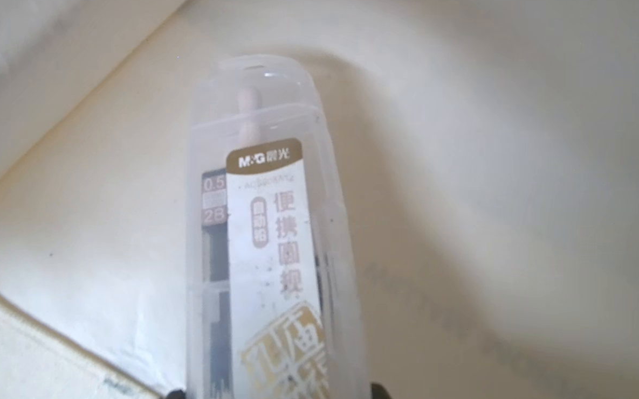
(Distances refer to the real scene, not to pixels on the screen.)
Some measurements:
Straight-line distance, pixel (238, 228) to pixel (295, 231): 0.6 in.
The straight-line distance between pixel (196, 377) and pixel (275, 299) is 1.1 in.
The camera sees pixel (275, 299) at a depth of 3.5 in.
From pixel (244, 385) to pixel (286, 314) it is 0.7 in.
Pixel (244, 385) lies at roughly 3.3 in from the camera.
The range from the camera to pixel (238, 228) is 3.8 in.
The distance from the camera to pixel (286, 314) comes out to 3.5 in.
